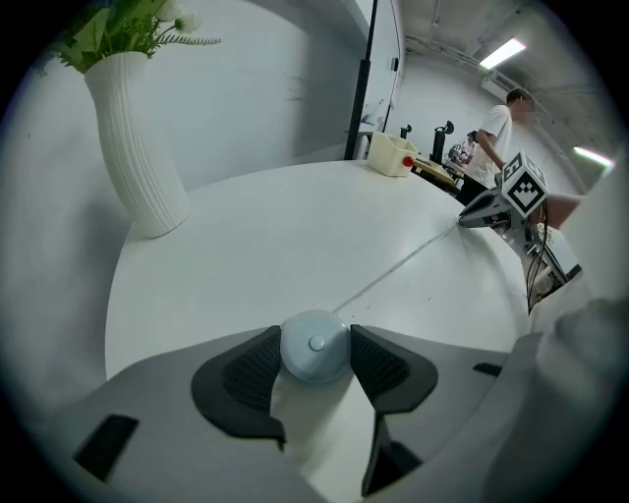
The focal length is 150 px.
Which is nearer to us in this shot, pixel [305, 363] or pixel [304, 195]? Answer in a sentence.
In the depth comparison of pixel [305, 363] and pixel [304, 195], the closer one is pixel [305, 363].

How far back from the lens is pixel [235, 161]? Tell me briefly.
The camera depth at pixel [235, 161] is 46.1 cm.

Does pixel [204, 181] lie beyond 64 cm of the camera?
No

Pixel [269, 185] vs pixel [350, 356]: is the first one farther from the camera?
Yes

For this image, determine the depth of pixel [185, 274]. Tell me briefly.
The distance from the camera to pixel [185, 274] is 12.6 cm.

Could you tell me how far apart pixel [235, 161] and pixel [269, 185] really are? Tell me briefly.
distance from pixel [235, 161] to pixel [269, 185] is roughly 35.9 cm

